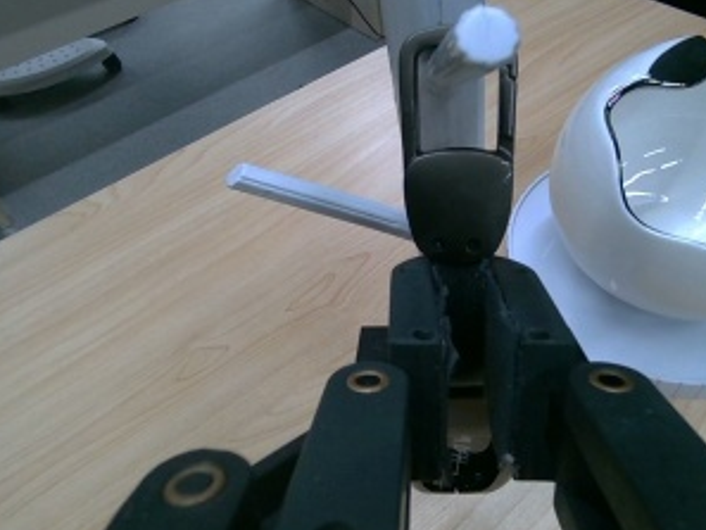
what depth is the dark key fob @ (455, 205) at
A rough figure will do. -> 9 centimeters
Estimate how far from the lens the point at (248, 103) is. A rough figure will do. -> 155 centimeters
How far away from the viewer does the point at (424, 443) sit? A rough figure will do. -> 8 centimeters
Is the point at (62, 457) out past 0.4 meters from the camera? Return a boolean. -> false
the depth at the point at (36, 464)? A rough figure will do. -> 27 centimeters
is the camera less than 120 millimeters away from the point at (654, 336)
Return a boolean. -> false
